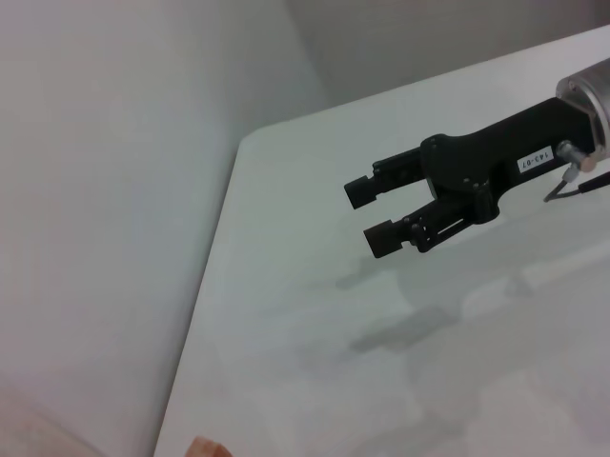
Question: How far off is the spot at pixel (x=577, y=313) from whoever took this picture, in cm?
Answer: 39.8 centimeters

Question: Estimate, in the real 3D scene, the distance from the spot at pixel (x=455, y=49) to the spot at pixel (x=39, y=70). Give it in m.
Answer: 0.680 meters

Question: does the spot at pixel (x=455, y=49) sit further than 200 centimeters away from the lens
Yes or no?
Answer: no

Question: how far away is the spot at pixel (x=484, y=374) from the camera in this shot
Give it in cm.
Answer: 38.7 centimeters

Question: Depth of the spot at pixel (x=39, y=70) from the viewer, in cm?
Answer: 40.9 centimeters

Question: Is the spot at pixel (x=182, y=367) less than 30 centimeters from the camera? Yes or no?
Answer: no

